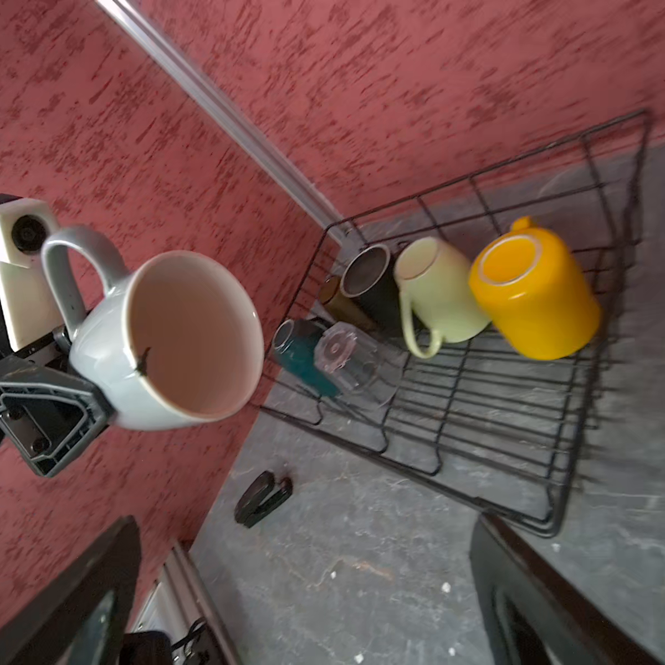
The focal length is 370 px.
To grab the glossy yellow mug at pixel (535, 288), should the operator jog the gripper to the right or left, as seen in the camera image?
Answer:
right
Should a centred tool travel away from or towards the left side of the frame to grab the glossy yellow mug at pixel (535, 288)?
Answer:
away from
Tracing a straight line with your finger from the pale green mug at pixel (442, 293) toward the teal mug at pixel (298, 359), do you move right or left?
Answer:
left
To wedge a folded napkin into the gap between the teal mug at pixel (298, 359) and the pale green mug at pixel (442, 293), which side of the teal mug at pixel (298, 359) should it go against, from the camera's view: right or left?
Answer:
right
